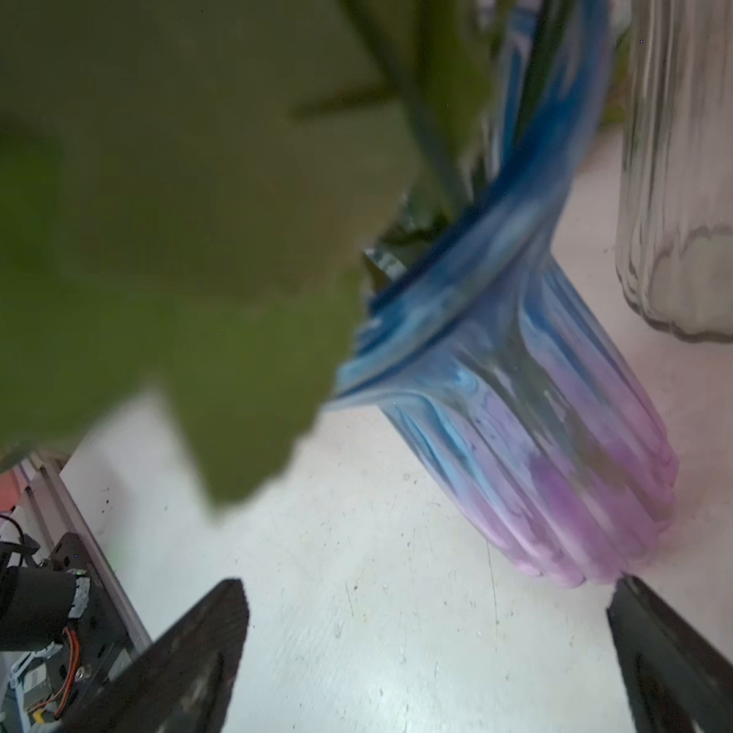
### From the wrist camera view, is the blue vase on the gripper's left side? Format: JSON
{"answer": false}

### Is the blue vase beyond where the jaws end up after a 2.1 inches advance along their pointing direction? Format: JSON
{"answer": false}

